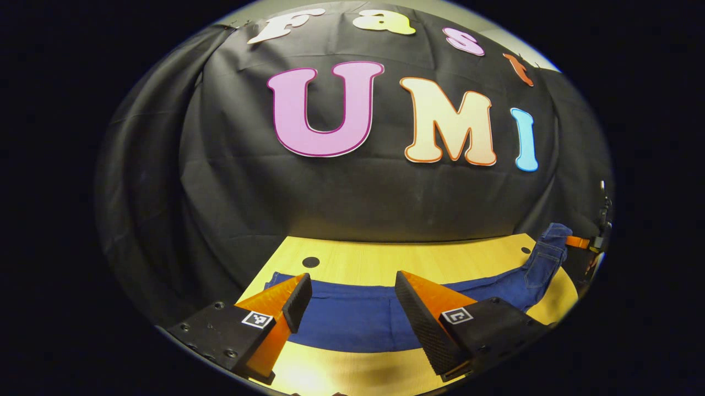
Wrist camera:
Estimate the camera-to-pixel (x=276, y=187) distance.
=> roughly 34.8 centimetres
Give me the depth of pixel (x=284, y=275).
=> roughly 29.2 centimetres
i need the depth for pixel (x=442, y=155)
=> roughly 29.3 centimetres
